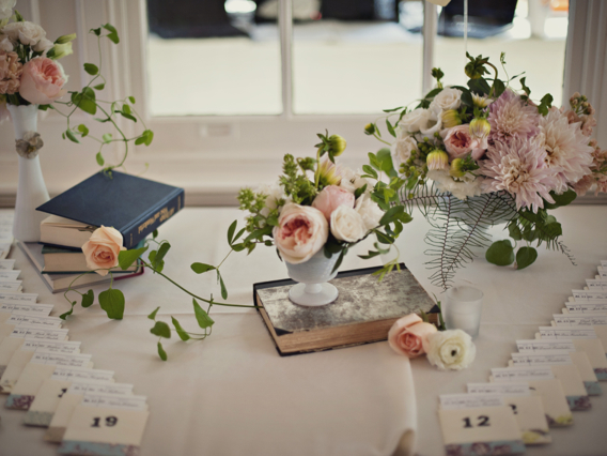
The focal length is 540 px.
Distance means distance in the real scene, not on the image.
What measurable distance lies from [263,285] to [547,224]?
52 cm

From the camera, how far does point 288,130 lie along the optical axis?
1.56 meters

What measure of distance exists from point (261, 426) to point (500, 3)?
1296mm

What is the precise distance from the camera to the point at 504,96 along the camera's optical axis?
919 millimetres

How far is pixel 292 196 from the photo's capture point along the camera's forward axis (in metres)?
0.74

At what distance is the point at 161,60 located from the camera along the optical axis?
154 cm

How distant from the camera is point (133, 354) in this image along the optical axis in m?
0.79

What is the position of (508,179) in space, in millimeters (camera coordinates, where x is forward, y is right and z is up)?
(872, 325, 77)

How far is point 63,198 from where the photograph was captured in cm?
104

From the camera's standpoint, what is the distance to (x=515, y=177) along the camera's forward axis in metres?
0.88

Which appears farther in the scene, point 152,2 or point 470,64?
point 152,2

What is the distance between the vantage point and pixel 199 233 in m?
1.24

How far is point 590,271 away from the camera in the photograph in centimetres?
104

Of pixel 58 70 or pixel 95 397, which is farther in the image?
pixel 58 70

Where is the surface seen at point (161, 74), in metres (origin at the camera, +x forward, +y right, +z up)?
(1.55, -0.40, 0.44)

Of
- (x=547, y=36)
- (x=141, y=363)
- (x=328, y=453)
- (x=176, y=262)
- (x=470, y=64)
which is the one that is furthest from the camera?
(x=547, y=36)

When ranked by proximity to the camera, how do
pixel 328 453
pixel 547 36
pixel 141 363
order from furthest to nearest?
pixel 547 36
pixel 141 363
pixel 328 453

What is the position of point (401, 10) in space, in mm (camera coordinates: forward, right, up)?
(1498, 268, 596)

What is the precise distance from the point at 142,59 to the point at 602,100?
1240 millimetres

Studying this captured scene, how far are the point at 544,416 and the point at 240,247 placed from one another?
17.7 inches

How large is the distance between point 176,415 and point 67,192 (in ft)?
1.90

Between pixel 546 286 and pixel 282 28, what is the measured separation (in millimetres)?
961
